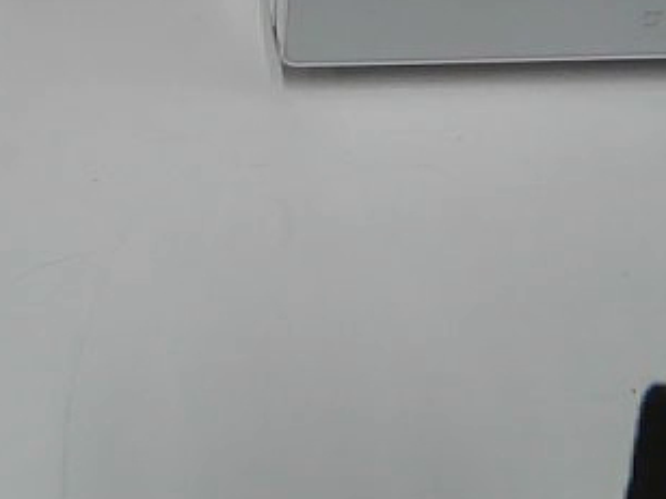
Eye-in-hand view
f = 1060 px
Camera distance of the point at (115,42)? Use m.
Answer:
0.562 m
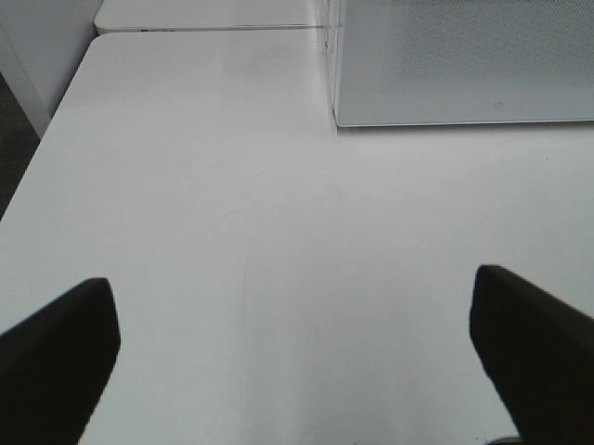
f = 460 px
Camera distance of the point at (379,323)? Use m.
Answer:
0.383 m
